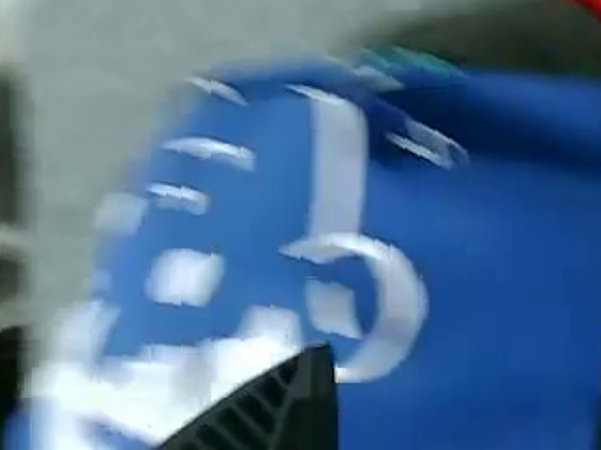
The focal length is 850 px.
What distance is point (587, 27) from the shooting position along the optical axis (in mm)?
235

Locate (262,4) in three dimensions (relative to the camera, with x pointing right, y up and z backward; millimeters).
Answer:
(-14, 83, -320)

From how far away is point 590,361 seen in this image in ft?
0.562

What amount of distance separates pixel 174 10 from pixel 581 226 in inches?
8.76

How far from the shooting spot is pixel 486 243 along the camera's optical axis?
6.84 inches

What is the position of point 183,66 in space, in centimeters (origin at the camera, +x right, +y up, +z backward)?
(-4.6, 6.2, -33.9)

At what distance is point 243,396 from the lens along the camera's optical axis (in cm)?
11.9

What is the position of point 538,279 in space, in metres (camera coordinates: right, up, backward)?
(0.049, -0.011, -0.172)

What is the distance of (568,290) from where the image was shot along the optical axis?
172 mm

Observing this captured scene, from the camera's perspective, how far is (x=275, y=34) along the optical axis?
314mm

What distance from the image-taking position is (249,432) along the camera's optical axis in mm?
112

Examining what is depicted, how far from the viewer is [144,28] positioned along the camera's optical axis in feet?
1.162

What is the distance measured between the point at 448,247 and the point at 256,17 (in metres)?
0.174

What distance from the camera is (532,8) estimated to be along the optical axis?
249 mm
